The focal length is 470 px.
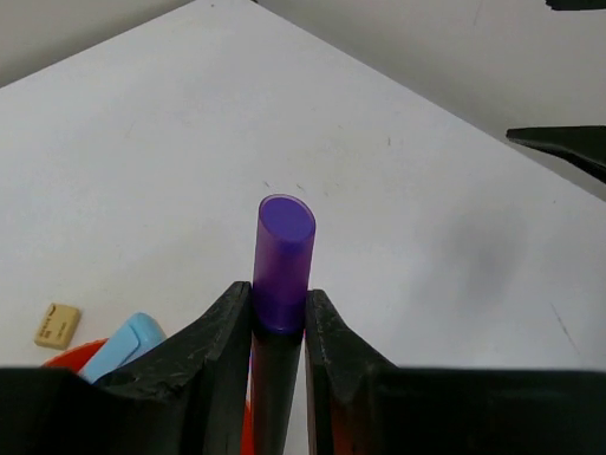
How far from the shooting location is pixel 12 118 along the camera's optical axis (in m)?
0.484

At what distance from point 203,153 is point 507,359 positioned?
1.212 ft

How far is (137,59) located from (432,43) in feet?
1.310

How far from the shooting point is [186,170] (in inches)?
19.17

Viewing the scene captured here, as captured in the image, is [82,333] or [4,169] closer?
[82,333]

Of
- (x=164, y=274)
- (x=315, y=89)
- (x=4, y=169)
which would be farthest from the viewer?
(x=315, y=89)

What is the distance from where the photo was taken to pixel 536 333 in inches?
17.68

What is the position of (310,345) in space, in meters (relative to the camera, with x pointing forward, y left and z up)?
(0.096, -0.001, -0.025)

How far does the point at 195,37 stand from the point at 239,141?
8.20 inches

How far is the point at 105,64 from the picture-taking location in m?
0.567

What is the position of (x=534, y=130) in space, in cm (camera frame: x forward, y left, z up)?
(23.8, -11.8, 4.9)

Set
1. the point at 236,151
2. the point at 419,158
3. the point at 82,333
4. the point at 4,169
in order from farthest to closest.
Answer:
the point at 419,158, the point at 236,151, the point at 4,169, the point at 82,333

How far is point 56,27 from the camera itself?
21.21 inches

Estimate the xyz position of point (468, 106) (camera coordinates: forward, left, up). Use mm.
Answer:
(680, -239, 174)

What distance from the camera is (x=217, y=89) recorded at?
0.579 metres

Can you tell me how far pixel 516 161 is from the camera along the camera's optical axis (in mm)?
611

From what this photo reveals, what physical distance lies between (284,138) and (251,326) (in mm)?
433

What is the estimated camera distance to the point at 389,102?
0.633 meters

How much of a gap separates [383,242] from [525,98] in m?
0.324

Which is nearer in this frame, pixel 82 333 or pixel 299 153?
pixel 82 333

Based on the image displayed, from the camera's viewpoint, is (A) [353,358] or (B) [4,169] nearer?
(A) [353,358]

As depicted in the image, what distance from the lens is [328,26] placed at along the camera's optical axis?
74.1cm

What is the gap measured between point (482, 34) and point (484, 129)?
0.437 ft
